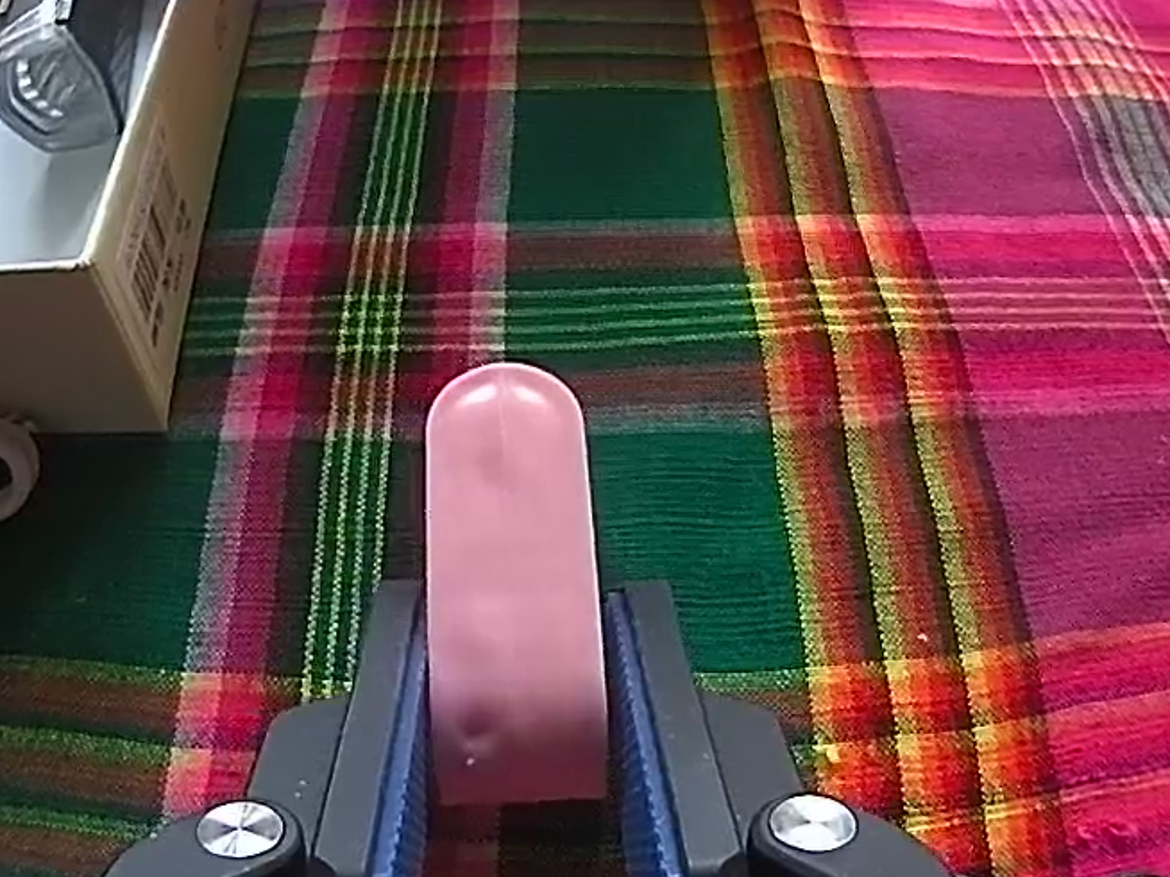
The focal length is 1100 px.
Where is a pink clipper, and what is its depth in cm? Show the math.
Pixel: (510, 573)
Edges: (497, 364), (525, 802)
Size in the image = sqrt((525 - 497)^2 + (802 - 364)^2) = 439 px
True size ≈ 4.7 cm
Distance from the camera = focal length * true size / size in the image = 1100 * 4.7 / 439 = 11.8 cm
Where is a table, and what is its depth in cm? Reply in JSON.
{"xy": [1056, 305], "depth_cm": 15.9}
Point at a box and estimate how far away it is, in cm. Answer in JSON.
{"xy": [161, 197], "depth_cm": 15.0}
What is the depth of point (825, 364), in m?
0.152
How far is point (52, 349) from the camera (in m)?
0.132
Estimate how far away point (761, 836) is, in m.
0.077
